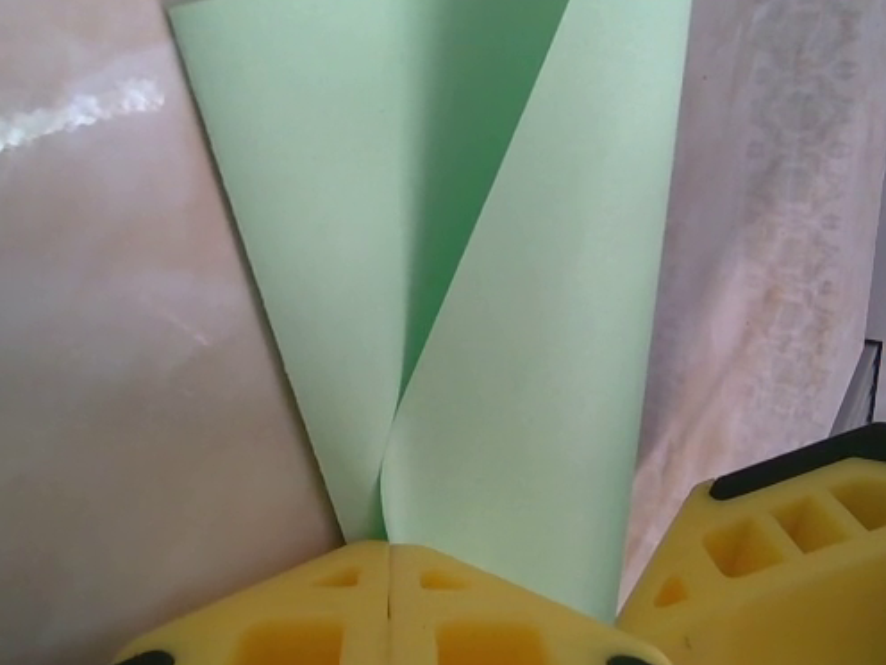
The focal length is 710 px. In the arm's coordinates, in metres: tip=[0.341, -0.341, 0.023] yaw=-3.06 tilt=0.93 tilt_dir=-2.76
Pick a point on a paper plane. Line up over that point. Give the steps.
Paper plane: pixel (504, 245)
Going straight down, the gripper lands at: (357, 564)
Error right in the picture ~ 0.021 m
Error up in the picture ~ 0.042 m
Picture right, in the arm's axes = (cos(yaw), sin(yaw)) = (cos(-3.06), sin(-3.06)) = (-0.997, -0.082)
Picture up, in the arm's axes = (-sin(yaw), cos(yaw)) = (0.082, -0.997)
Move = error right * picture right + error up * picture up = 0.021 * (-0.997, -0.082) + 0.042 * (0.082, -0.997) = (-0.017, -0.044) m
New position = tip + move = (0.341, -0.341) + (-0.017, -0.044) = (0.324, -0.385) m
Length of the move = sqrt((-0.017)**2 + (-0.044)**2) = 0.047 m
Lined up to begin with (within 0.02 m)? 0.047 >= 0.02, so no
